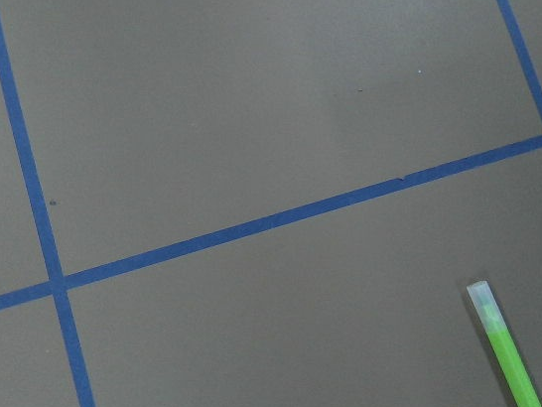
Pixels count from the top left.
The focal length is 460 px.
the spot at (14, 291) camera depth ... 0.33 m
the spot at (216, 143) distance to camera ... 0.36 m
depth of the spot at (167, 251) ... 0.34 m
d(the spot at (464, 7), the spot at (14, 291)) ... 0.42 m
depth of the spot at (316, 211) ... 0.36 m
the spot at (201, 0) camera depth ... 0.37 m
depth at the spot at (520, 291) ... 0.36 m
the spot at (201, 0) / the spot at (216, 143) distance ... 0.12 m
